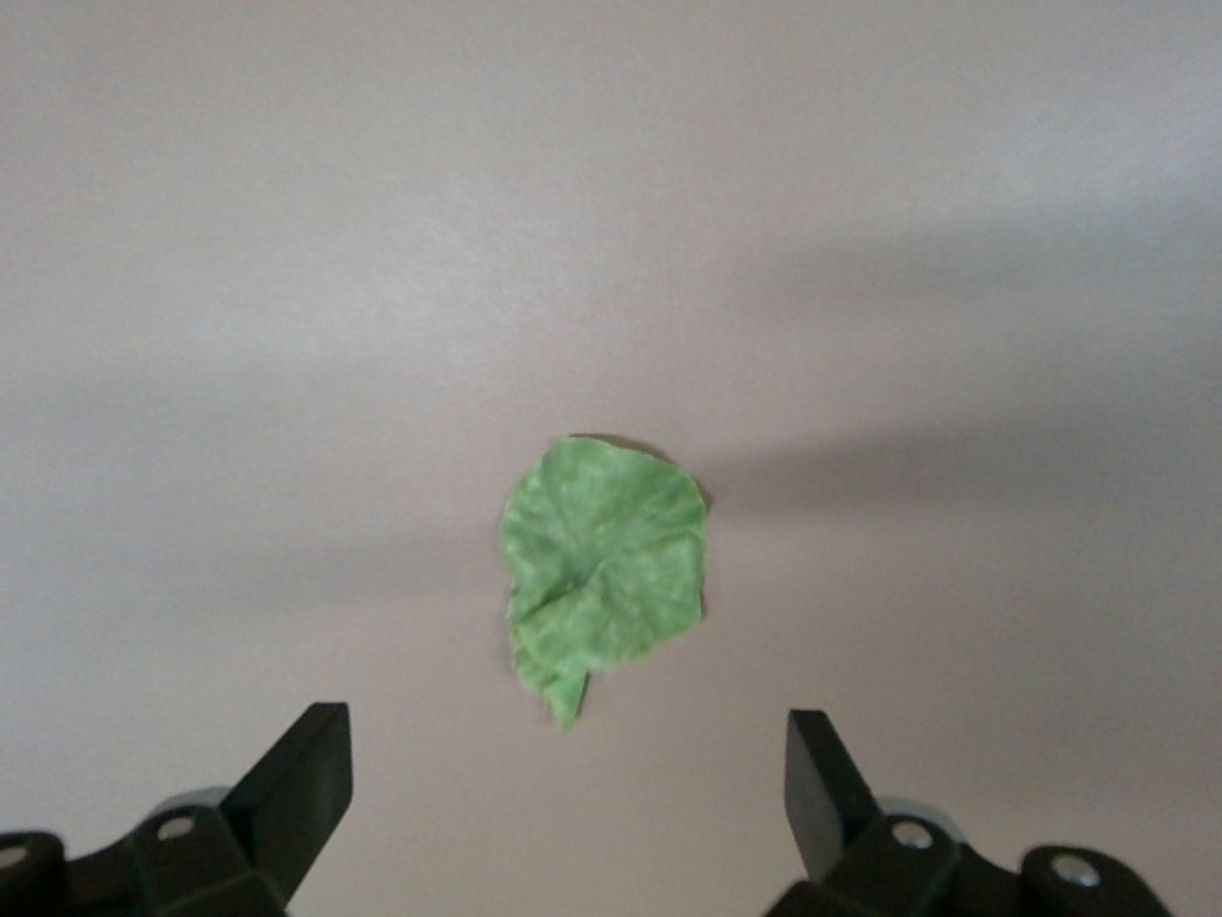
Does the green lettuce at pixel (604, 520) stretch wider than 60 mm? yes
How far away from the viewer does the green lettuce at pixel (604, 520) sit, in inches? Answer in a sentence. The green lettuce at pixel (604, 520) sits 13.9 in from the camera.
